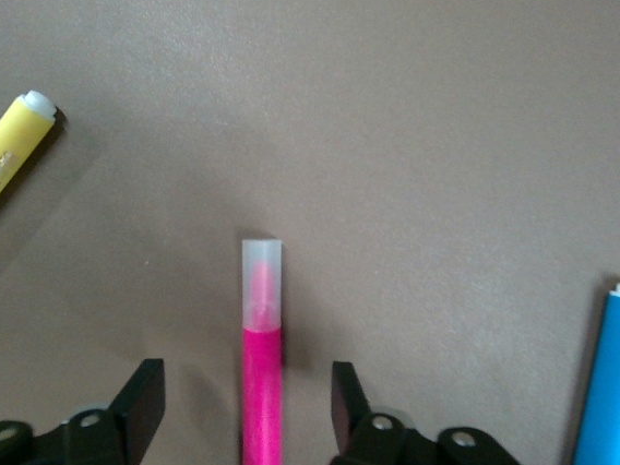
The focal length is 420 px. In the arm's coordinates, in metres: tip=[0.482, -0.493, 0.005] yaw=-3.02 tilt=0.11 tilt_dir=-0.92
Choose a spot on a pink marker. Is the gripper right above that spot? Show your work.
Pink marker: pixel (261, 395)
Going straight down, the gripper lands at: (247, 401)
Gap right in the image ≈ 0.005 m
Gap up in the image ≈ 0.002 m
Image right, in the arm's axes = (cos(yaw), sin(yaw)) = (cos(-3.02), sin(-3.02)) = (-0.993, -0.121)
Image up, in the arm's axes = (-sin(yaw), cos(yaw)) = (0.121, -0.993)
Move = gap right · image right + gap up · image up = 0.005 · (-0.993, -0.121) + 0.002 · (0.121, -0.993) = (-0.005, -0.003) m
Target = tip + move = (0.482, -0.493) + (-0.005, -0.003) = (0.477, -0.496) m
Distance to move = √((-0.005)² + (-0.003)²) = 0.006 m
Lined up (within 0.02 m)? 0.006 < 0.02, so yes
